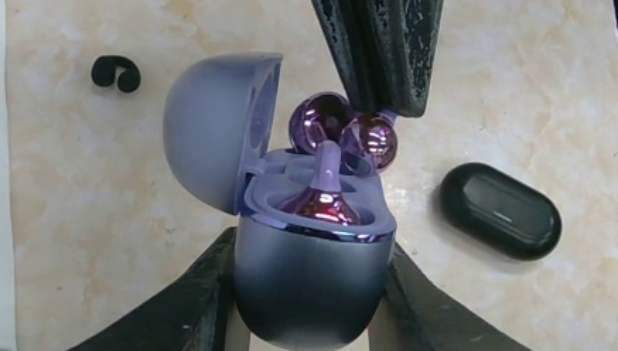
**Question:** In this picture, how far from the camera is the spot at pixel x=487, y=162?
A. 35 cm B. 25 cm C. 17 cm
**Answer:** A

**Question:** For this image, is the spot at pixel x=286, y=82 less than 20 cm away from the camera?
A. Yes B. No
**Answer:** B

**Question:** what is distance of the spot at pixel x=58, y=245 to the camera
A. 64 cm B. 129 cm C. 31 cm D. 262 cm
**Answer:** C

